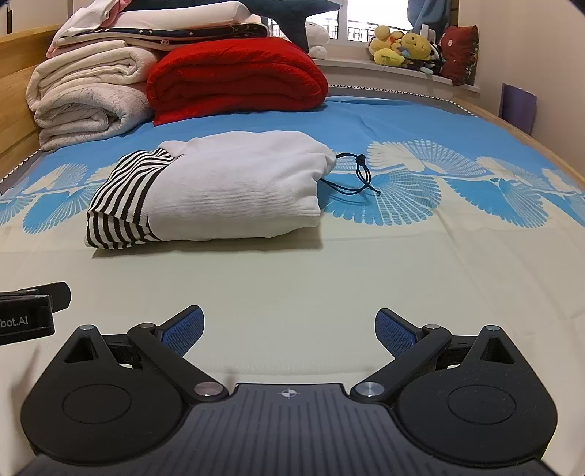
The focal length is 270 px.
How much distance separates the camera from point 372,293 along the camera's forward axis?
10.17 inches

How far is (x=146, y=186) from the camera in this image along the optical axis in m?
0.29

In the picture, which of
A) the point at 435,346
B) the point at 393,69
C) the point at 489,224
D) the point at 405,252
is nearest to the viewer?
the point at 435,346

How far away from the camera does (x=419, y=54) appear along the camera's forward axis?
3.648 feet

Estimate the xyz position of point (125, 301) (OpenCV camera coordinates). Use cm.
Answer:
(-17.6, 5.9, 25.3)

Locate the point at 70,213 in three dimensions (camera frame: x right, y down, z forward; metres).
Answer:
(-0.417, -0.062, 0.393)

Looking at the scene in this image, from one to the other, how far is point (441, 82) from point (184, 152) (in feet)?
4.79

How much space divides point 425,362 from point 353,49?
7.430 ft

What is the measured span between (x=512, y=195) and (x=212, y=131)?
0.74 m

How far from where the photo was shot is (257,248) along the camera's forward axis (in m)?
0.31

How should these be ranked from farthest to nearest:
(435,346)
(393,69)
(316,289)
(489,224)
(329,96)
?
(393,69), (329,96), (489,224), (316,289), (435,346)

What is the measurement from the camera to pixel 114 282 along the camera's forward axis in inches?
10.74

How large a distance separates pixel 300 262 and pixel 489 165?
1.948 feet

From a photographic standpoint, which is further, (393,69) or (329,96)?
(393,69)

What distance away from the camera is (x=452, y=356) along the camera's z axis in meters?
0.08

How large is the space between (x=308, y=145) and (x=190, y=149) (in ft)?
0.66

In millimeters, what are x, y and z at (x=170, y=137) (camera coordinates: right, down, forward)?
(-327, -297, 659)

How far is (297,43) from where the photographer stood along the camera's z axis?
83.8 cm

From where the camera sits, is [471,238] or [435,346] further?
[471,238]

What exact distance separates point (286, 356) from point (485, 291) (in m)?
0.24

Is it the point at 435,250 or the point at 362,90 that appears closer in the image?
the point at 435,250

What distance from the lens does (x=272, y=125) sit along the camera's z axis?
0.69 meters

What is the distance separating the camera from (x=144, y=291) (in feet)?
0.86
